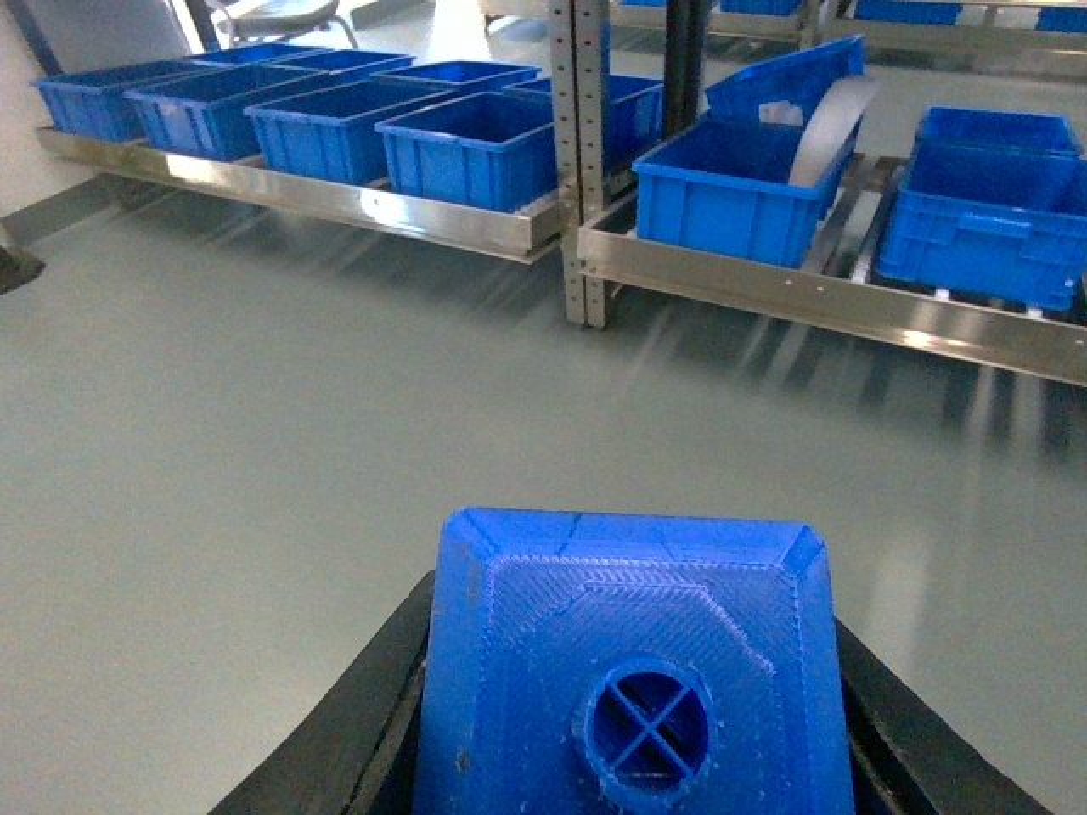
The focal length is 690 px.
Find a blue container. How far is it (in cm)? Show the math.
Position in the image: (632, 666)
Opposite edges: (428, 662), (836, 662)
Apparent span = 836 - 428 = 408 px
Actual span ≈ 4.2 cm
Distance = focal length · actual span / apparent span = 690 · 4.2 / 408 = 7.1 cm
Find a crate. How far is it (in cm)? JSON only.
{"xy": [478, 151], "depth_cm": 151.9}
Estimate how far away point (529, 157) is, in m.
1.59
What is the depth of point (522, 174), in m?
1.60
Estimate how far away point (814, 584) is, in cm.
7.1
